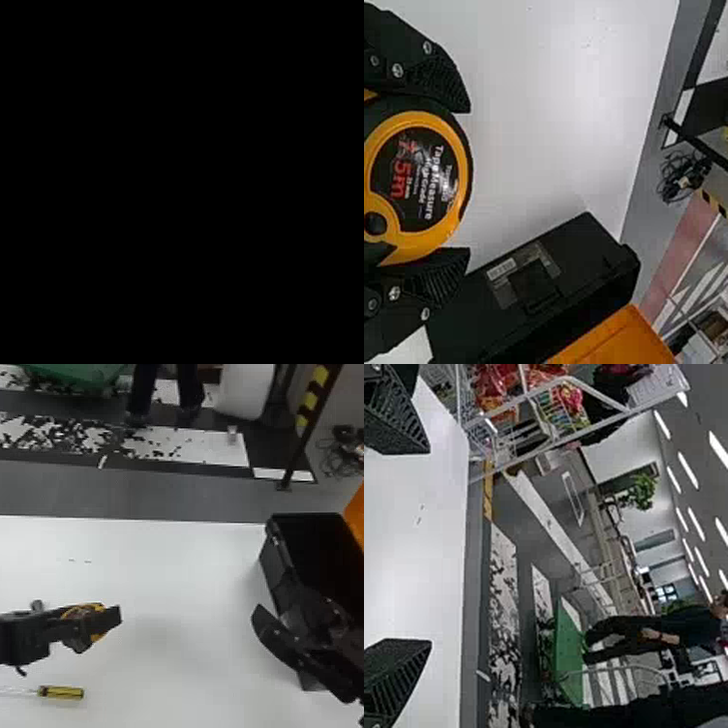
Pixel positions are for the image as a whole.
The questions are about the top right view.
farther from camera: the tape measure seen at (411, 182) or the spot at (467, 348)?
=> the spot at (467, 348)
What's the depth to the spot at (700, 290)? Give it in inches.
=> approx. 242.1 inches
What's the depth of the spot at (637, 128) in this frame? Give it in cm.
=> approx. 55.6 centimeters
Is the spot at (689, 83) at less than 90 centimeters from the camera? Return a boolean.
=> false
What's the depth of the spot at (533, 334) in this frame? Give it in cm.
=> approx. 66.4 centimeters
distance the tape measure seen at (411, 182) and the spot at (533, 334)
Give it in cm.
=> approx. 60.3 centimeters
